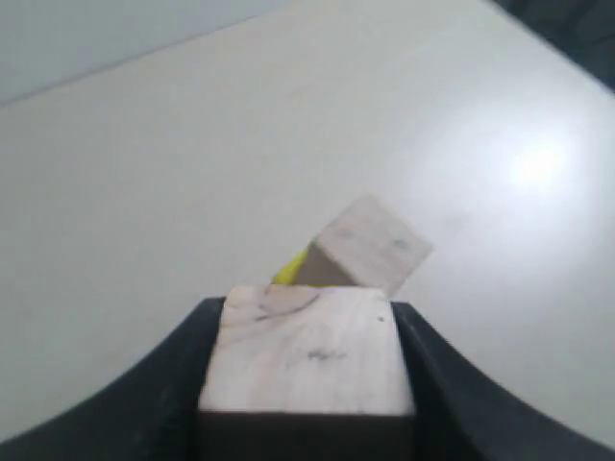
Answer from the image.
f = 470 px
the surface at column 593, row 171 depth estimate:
688 mm
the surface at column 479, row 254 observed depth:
538 mm
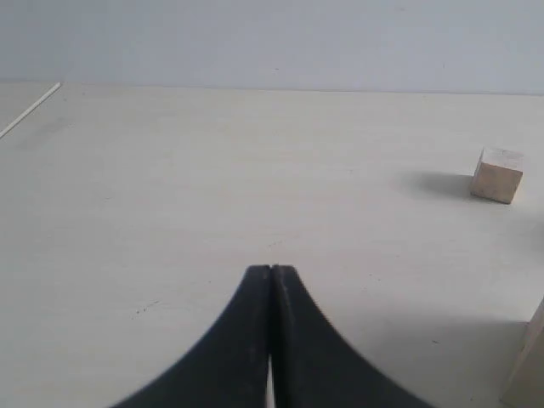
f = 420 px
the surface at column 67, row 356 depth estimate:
290 mm
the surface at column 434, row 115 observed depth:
592 mm
